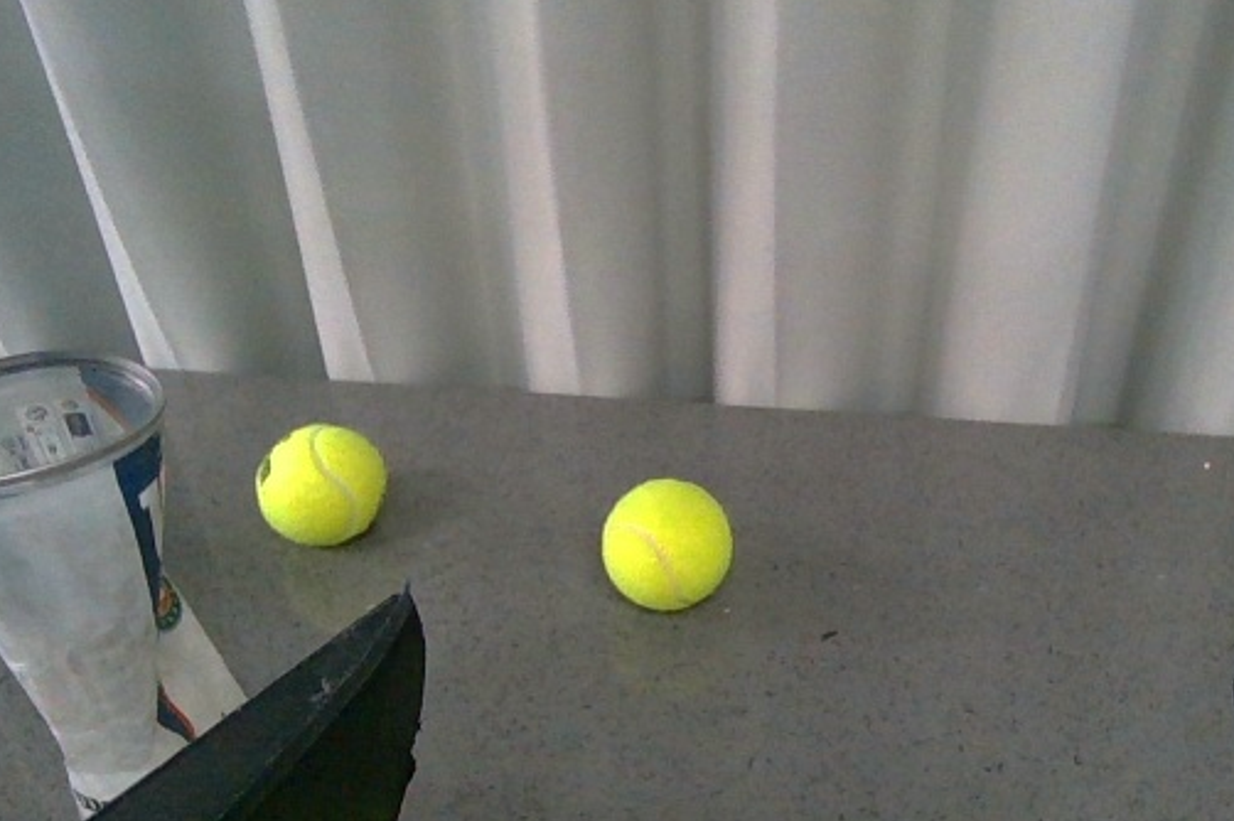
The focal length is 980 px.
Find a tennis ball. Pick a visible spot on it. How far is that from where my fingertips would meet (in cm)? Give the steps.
Where the fingertips would meet: at (812, 630), depth ≈ 10.0 cm
Tennis ball: at (667, 532), depth ≈ 49.9 cm
Ahead = object depth − fingertip depth = 49.9 − 10.0 = 39.9 cm
Right of the fingertips ≈ -4.3 cm
Down from the fingertips ≈ 4.0 cm
Straight-line distance = √(ahead² + right² + down²) = √(39.9² + (-4.3)² + 4.0²) = 40.3 cm
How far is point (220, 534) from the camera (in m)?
0.58
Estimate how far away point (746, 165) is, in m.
0.63
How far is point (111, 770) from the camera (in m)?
0.31
